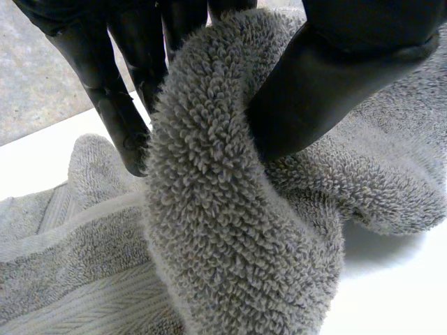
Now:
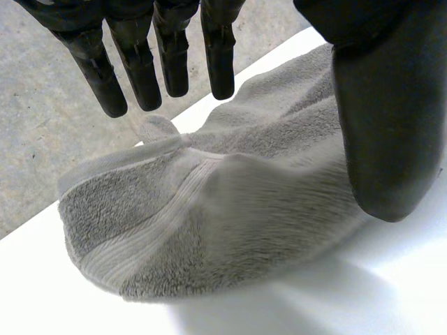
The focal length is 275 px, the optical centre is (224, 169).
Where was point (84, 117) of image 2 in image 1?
[37, 65]
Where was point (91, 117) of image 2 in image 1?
[45, 67]
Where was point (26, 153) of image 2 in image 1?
out of view
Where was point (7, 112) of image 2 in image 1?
out of view
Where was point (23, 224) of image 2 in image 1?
out of view
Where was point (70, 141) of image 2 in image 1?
[16, 89]
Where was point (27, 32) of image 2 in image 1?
out of view
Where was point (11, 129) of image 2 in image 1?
out of view
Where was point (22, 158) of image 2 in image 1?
out of view
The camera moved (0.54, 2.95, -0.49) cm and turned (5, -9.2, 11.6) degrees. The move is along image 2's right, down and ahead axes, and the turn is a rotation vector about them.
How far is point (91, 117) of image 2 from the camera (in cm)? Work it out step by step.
Same point in image 1: (45, 67)
Lens distortion: small
Without the rotation = (45, 67) rotated by (-5, 9.2, -11.6) degrees = (93, 130)
Shift in y = 130 − 117 = 13 px
Pixels from centre = 130 − 169 = -39 px
Depth = (focal length × move down − pixels from centre × move ahead) / shift = (275 × 2.95 − (-39) × (-0.49)) / 13 = (811.25 − 19.11) / 13 = 792.14 / 13 = 60.9 cm
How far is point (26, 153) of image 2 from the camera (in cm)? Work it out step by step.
Same point in image 1: out of view, so can't triangulate
Depth ≈ 54.8 cm
